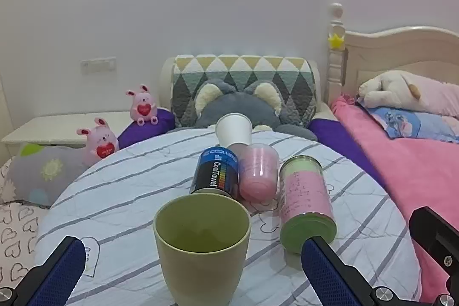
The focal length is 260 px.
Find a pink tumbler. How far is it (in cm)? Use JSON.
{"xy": [260, 160], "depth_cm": 36.0}
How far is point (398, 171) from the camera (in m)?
0.628
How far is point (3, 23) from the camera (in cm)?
127.7
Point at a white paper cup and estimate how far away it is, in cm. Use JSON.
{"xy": [234, 127], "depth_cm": 45.8}
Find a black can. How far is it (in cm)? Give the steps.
Position in the image: (217, 164)
Endpoints: (196, 168), (238, 174)
Span in pixels = √((238 − 196)² + (174 − 168)²) = 42 px
Real span ≈ 5.7 cm
Depth = focal length × real span ÷ span in pixels = 260 × 5.7 ÷ 42 = 35.3 cm
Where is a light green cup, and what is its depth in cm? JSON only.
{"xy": [200, 229], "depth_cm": 23.5}
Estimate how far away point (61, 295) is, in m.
0.081
